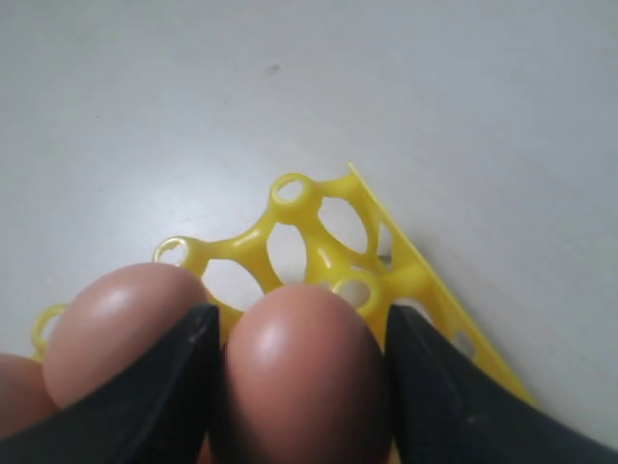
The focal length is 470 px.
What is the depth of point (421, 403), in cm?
9.2
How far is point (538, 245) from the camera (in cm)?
18.7
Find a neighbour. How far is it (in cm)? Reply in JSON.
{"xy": [120, 330], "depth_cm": 13.2}
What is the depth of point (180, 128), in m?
0.27
